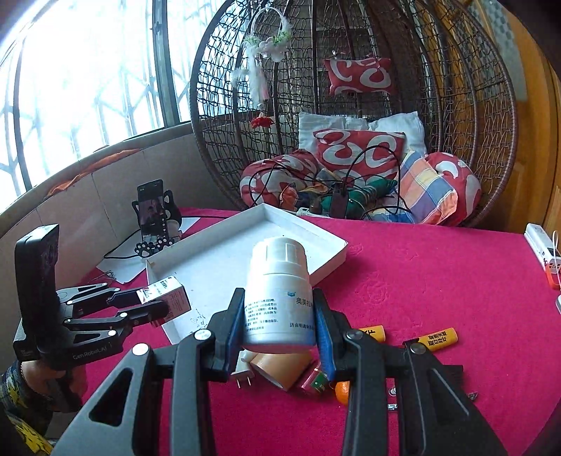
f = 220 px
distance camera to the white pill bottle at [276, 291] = 98 millimetres
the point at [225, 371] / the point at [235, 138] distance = 793 millimetres
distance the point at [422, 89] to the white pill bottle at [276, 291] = 1024 millimetres
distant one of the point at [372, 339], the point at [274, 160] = The point at [274, 160]
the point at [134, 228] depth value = 576 millimetres
